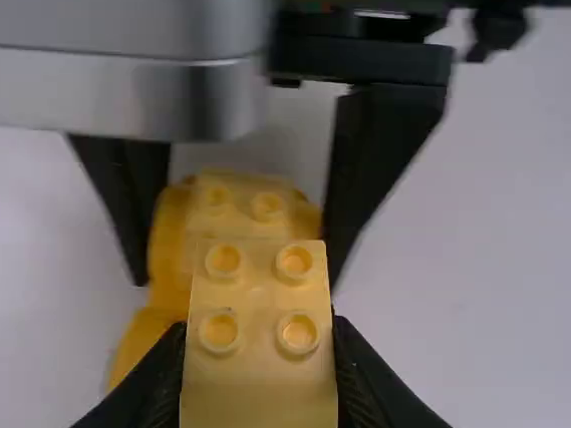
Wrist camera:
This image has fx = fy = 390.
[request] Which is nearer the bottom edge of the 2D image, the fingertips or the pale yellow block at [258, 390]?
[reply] The pale yellow block at [258, 390] is closer to the bottom edge than the fingertips.
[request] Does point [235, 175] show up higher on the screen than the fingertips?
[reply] Yes.
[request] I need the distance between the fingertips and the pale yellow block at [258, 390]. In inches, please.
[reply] 0.6 inches, roughly.
